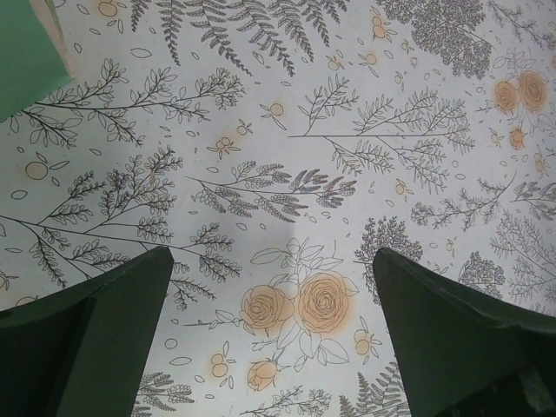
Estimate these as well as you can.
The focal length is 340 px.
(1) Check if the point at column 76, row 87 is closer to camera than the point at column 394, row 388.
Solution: Yep
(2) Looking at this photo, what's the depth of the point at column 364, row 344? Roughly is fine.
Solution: Depth: 228 millimeters.
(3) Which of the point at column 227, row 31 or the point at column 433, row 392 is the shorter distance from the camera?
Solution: That would be the point at column 433, row 392.
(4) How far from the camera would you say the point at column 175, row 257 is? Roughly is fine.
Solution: Around 185 millimeters.
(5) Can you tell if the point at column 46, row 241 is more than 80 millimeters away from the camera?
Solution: Yep
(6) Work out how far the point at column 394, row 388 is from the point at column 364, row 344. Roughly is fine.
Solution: I'd say 43 millimeters.
